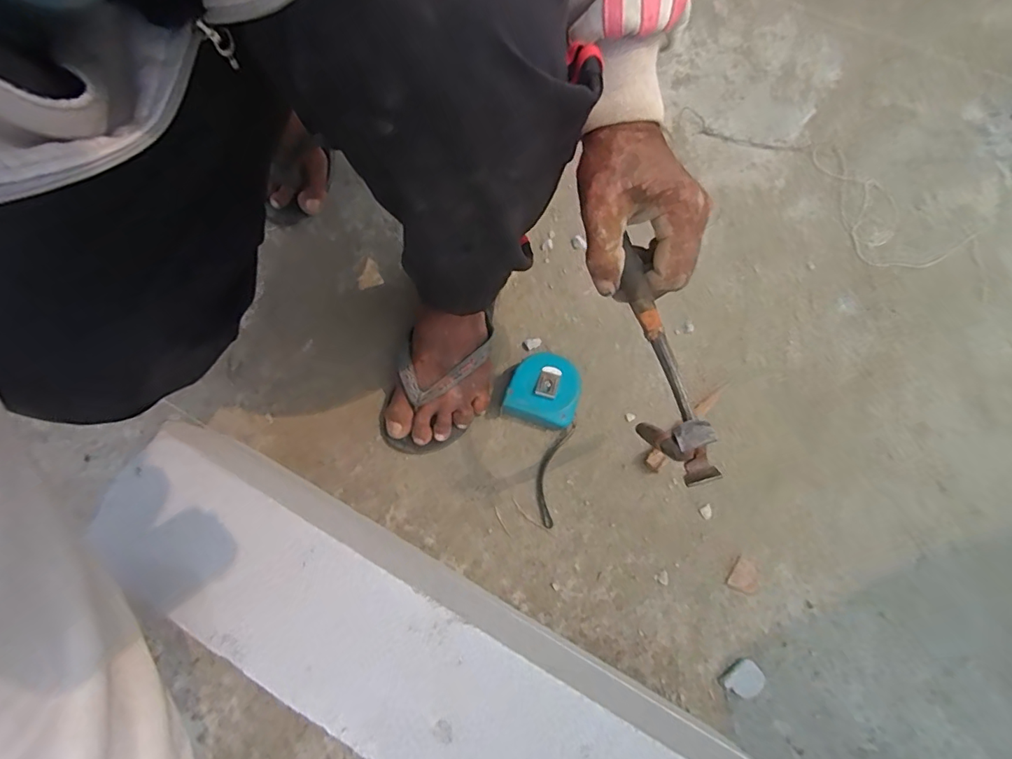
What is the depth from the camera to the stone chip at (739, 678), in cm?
48.6
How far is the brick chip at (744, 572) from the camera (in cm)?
51.4
